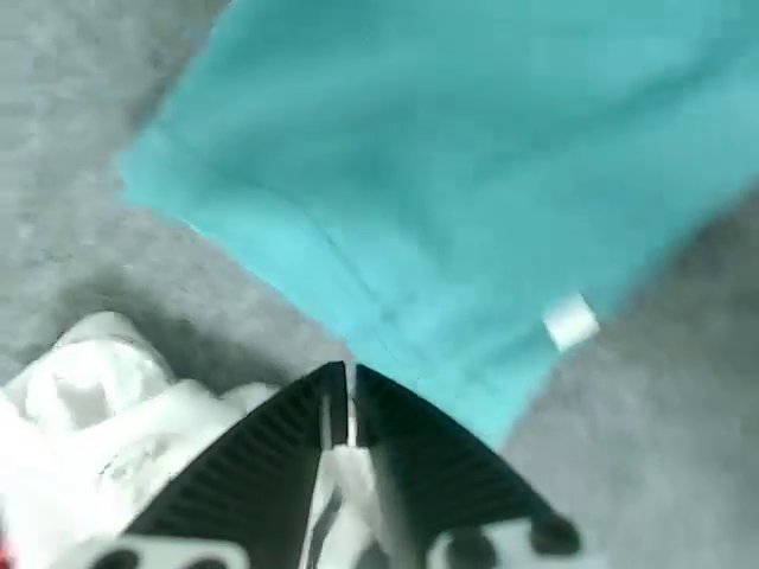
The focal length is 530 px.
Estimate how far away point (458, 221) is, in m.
0.17
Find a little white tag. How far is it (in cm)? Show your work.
Position in the image: (569, 321)
Edge pixels: (549, 334), (591, 309)
Size in the image = sqrt((591 - 549)^2 + (334 - 309)^2) = 49 px
Real size: about 1.6 cm
Depth = focal length * real size / size in the image = 530 * 1.6 / 49 = 17.3 cm
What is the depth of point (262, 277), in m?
0.19
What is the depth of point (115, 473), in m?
0.16
